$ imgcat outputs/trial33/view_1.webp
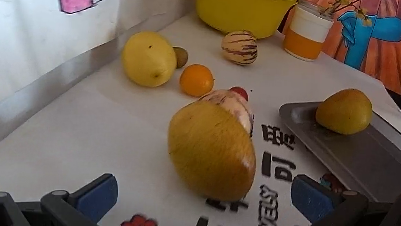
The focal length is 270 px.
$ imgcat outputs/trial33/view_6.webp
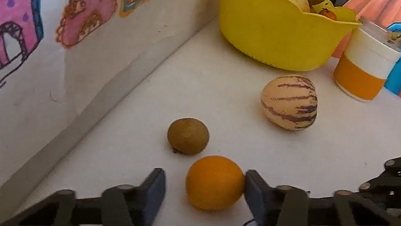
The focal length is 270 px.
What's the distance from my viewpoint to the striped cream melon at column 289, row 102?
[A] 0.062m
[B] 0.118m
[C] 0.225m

[C]

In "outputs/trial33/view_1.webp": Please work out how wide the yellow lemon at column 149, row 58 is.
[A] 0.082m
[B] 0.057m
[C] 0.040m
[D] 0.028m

[B]

